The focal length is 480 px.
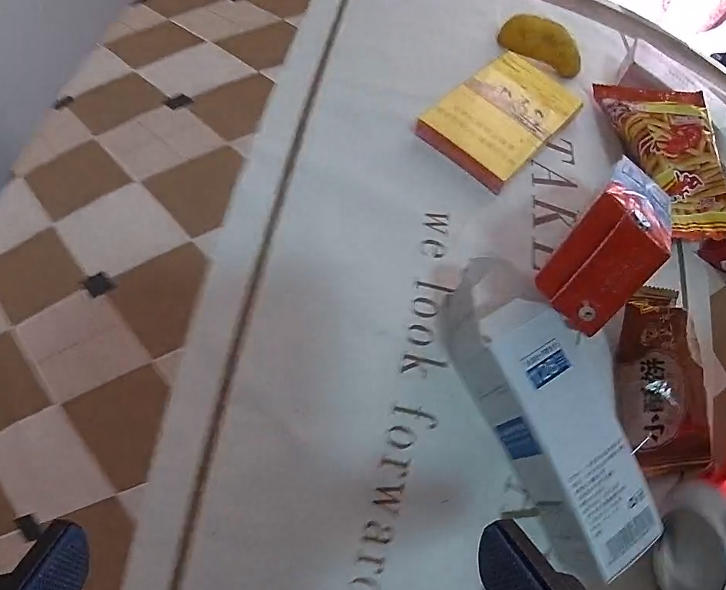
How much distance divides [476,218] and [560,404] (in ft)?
0.316

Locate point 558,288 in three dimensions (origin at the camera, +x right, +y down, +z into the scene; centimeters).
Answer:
(7.1, -0.5, 16.4)

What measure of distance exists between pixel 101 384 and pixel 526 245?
0.199 metres

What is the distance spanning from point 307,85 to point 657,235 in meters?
0.189

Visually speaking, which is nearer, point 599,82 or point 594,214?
point 594,214

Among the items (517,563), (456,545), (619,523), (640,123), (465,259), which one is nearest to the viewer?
(517,563)

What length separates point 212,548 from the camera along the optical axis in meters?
0.154

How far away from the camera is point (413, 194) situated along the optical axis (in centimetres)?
21.9

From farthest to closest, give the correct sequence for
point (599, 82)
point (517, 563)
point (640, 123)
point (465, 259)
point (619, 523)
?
point (599, 82) → point (640, 123) → point (465, 259) → point (619, 523) → point (517, 563)

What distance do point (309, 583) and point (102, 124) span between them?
0.256m

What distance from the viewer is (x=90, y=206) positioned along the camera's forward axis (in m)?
0.208

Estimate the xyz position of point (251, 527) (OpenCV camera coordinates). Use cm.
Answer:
(-4.0, 8.6, 15.9)

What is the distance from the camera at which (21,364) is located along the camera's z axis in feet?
0.573

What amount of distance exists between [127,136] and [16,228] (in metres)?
0.078

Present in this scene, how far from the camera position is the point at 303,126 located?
23.2cm

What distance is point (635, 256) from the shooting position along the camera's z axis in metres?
0.142

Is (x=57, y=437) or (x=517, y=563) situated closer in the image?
(x=517, y=563)

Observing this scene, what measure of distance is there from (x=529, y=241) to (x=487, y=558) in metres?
0.152

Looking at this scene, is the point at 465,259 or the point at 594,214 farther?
the point at 465,259

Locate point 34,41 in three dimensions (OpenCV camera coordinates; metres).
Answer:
(-0.427, -0.391, 0.483)

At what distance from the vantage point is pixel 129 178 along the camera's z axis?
0.215 m

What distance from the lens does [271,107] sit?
23.6cm

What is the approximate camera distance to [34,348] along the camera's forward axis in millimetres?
178
